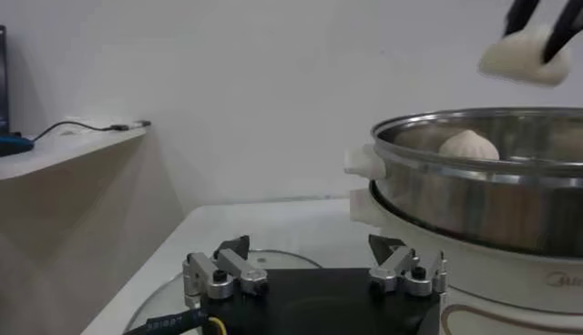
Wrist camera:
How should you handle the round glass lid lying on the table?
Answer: Grip it securely and set it down gently, because glass can crack or chip if it is knocked.
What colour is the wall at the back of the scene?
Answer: The wall at the back is a plain greyish white.
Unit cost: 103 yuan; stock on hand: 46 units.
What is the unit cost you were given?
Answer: 103 yuan
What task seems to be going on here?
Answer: Buns seem to be being moved into or out of a steamer pot by a gripper.
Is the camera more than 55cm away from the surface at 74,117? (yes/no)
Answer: yes
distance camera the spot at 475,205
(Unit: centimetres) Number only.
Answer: 23.6
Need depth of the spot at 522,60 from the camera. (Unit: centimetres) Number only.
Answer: 28.2
